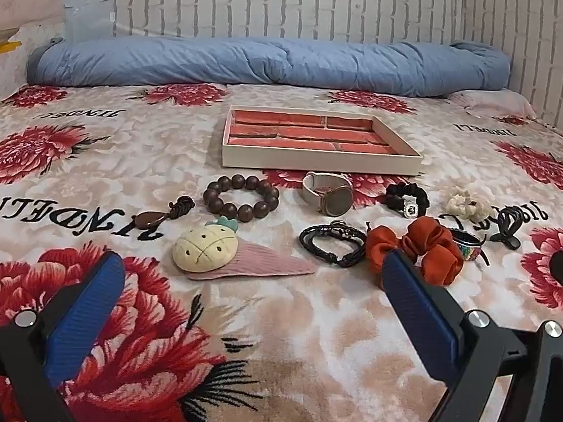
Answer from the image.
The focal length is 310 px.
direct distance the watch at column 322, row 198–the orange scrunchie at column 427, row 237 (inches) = 6
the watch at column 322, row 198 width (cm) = 7
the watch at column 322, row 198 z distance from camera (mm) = 373
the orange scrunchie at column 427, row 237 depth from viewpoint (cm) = 26
